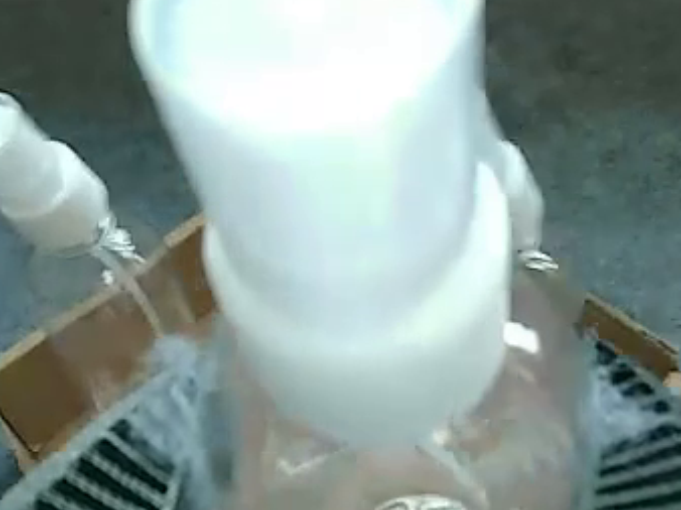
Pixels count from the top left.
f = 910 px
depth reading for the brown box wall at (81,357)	247 millimetres
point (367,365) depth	85 millimetres
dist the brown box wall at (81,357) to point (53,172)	63 millimetres
